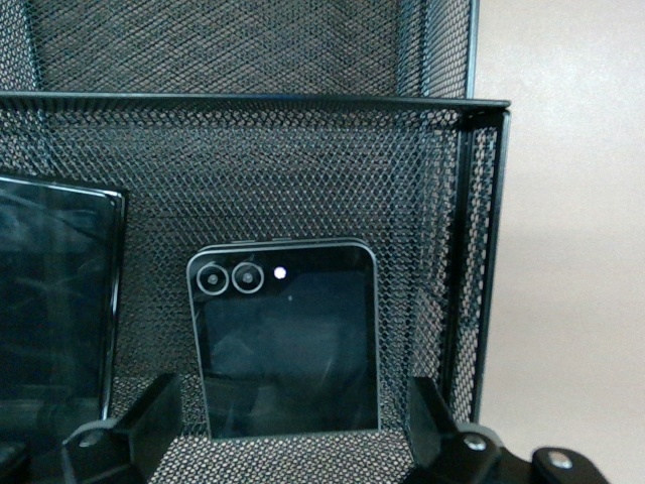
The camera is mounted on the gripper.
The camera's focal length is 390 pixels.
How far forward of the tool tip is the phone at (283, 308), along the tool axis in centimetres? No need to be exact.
About 4 cm.
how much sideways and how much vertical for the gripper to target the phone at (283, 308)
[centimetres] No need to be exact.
Left: 1 cm; up: 2 cm.
